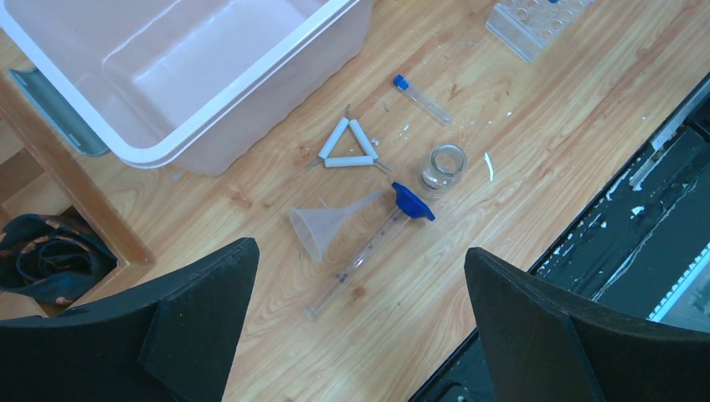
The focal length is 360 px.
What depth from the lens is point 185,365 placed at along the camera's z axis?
0.091 m

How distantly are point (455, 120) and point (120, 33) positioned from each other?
0.384 meters

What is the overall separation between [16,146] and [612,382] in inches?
20.26

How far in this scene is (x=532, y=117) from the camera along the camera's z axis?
43.2 cm

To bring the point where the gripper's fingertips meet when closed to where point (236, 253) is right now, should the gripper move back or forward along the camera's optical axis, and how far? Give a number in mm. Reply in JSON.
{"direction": "back", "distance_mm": 23}

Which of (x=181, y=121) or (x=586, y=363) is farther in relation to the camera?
(x=181, y=121)

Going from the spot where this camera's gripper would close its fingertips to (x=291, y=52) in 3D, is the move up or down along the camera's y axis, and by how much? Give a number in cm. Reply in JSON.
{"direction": "up", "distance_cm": 14.1}

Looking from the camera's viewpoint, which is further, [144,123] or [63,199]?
[63,199]

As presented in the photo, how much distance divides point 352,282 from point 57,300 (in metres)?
0.284

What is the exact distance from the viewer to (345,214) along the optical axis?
15.24 inches

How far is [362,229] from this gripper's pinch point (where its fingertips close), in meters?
0.257

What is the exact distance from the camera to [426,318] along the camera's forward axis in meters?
0.390

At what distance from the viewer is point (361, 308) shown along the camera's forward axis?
39.1 cm

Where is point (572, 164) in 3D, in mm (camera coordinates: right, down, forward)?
(248, -47, 422)

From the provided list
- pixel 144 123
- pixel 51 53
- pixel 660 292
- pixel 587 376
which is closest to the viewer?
pixel 587 376

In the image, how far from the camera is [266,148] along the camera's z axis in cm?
42.2

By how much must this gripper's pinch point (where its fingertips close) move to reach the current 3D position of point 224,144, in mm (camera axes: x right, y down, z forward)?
(-131, -77, 199)

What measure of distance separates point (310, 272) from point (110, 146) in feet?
0.720

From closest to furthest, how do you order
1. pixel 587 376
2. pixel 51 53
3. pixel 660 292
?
1. pixel 587 376
2. pixel 51 53
3. pixel 660 292

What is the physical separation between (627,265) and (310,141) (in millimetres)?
383

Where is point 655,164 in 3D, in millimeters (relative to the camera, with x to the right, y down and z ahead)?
(349, -48, 423)

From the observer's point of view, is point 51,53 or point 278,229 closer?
point 51,53

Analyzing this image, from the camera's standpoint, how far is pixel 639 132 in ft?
1.409

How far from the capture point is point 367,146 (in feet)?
1.355

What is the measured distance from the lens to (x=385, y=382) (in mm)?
379

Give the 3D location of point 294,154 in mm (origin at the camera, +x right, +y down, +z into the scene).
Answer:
(-78, -58, 421)

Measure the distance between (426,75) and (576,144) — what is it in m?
0.196
